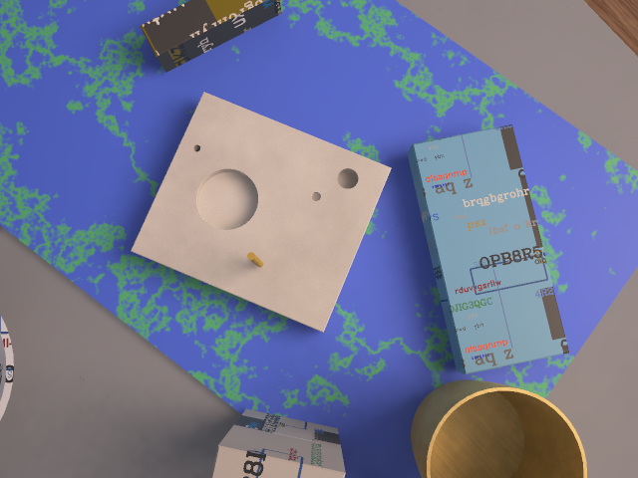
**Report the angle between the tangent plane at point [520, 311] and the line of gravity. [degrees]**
90

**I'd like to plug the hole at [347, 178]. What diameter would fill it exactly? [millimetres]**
14

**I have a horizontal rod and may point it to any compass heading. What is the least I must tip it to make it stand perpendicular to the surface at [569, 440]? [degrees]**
1

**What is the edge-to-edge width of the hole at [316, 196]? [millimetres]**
6

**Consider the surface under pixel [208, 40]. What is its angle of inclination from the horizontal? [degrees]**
90

